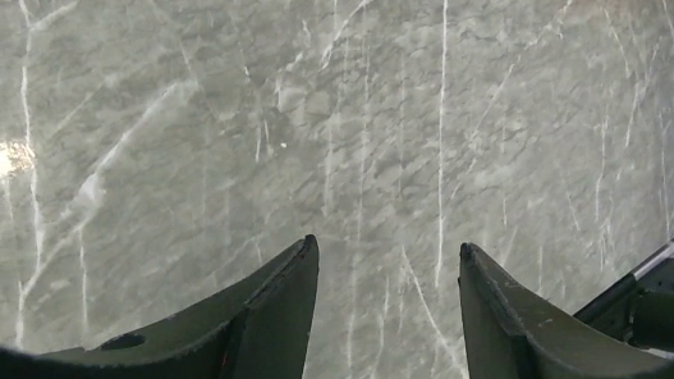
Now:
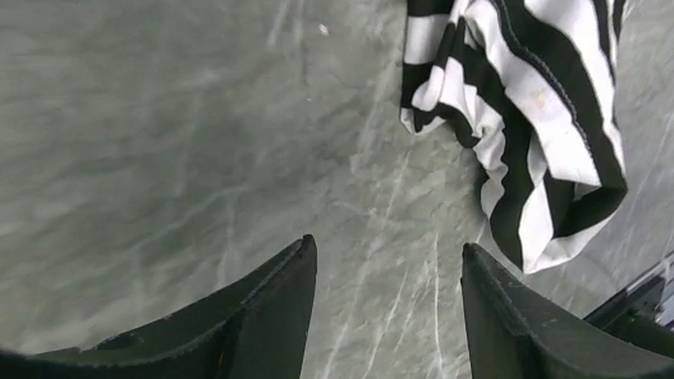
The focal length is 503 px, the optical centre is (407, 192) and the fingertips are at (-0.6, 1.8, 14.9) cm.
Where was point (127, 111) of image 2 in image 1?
[196, 207]
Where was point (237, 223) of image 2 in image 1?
[263, 255]
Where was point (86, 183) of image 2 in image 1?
[184, 244]
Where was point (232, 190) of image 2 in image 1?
[255, 237]
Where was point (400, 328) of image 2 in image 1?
[397, 315]
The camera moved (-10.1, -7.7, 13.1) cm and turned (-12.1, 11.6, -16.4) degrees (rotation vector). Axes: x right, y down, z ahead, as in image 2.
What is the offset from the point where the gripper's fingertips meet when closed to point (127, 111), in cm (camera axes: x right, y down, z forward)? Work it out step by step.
In image 1: (196, 207)
Lens distortion: small
Corrected for the turn = (196, 207) rotated by (12.1, -11.6, 16.4) degrees = (77, 10)
Shift in y = 10 − 111 = -101 px
Pixels from centre = 10 − 192 = -182 px
Depth = (focal length × move down − pixels from centre × move ahead) ÷ shift = (503 × (-7.7) − (-182) × 13.1) ÷ (-101) = (-3873.1 − (-2384.2)) ÷ (-101) = -1488.9 ÷ (-101) = 14.7 cm
Right of the camera = (x − centre x) × depth ÷ focal length = (127 − 407) × 14.7 ÷ 503 = -8.2 cm
Down from the camera = (y − centre y) × depth ÷ focal length = (111 − 192) × 14.7 ÷ 503 = -2.4 cm
Offset = (right, down, depth) − fingertips = (-8.2, -2.4, 14.7) − (-0.6, 1.8, 14.9) = (-7.6, -4.2, -0.2) cm
Is that point where the fingertips would close? no
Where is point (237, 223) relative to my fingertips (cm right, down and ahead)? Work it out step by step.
In image 1: (263, 255)
Lens distortion: small
Corrected for the turn = (263, 255) rotated by (12.1, -11.6, 16.4) degrees = (147, 87)
Shift in y = 87 − 223 = -136 px
Pixels from centre = 87 − 192 = -105 px
Depth = (focal length × move down − pixels from centre × move ahead) ÷ shift = (503 × (-7.7) − (-105) × 13.1) ÷ (-136) = (-3873.1 − (-1375.5)) ÷ (-136) = -2497.6 ÷ (-136) = 18.4 cm
Right of the camera = (x − centre x) × depth ÷ focal length = (237 − 407) × 18.4 ÷ 503 = -6.2 cm
Down from the camera = (y − centre y) × depth ÷ focal length = (223 − 192) × 18.4 ÷ 503 = 1.1 cm
Offset = (right, down, depth) − fingertips = (-6.2, 1.1, 18.4) − (-0.6, 1.8, 14.9) = (-5.6, -0.7, 3.5) cm
Is that point where the fingertips would close? no
